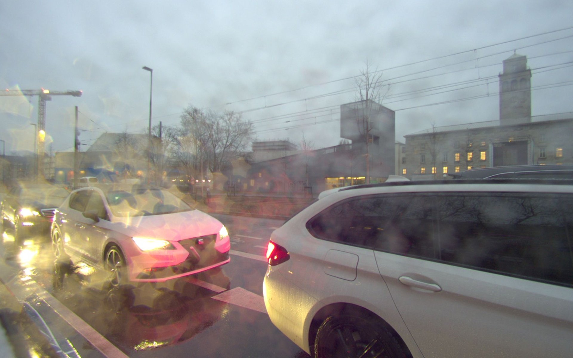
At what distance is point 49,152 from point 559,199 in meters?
45.7

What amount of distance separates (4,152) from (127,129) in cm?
4490

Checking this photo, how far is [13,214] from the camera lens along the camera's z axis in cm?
921

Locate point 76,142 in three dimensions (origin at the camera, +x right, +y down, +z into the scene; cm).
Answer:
(-2317, -391, 3355)

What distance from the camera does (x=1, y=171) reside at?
2108 inches

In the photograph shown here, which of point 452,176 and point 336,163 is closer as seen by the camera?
point 452,176

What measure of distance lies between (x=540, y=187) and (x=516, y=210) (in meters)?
0.16

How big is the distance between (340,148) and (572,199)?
146 ft

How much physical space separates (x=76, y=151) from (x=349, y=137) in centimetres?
3430

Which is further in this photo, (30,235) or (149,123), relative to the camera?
(149,123)

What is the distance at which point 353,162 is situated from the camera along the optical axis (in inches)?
1724

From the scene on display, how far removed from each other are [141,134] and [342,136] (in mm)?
51906

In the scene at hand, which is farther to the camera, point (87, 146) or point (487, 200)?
point (87, 146)

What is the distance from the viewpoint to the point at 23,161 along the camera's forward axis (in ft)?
140

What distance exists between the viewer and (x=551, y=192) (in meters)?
1.55

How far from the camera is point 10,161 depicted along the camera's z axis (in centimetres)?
4896

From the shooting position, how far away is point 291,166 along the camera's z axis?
171ft

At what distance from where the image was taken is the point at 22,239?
867 cm

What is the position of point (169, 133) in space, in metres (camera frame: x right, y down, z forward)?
(-28.03, -10.87, 74.20)

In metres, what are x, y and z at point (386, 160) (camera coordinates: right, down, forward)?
(16.24, -2.63, 46.42)

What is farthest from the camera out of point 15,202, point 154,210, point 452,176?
point 15,202

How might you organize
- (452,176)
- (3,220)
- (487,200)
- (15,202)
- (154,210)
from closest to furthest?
1. (487,200)
2. (452,176)
3. (154,210)
4. (15,202)
5. (3,220)

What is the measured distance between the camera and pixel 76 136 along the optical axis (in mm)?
33527
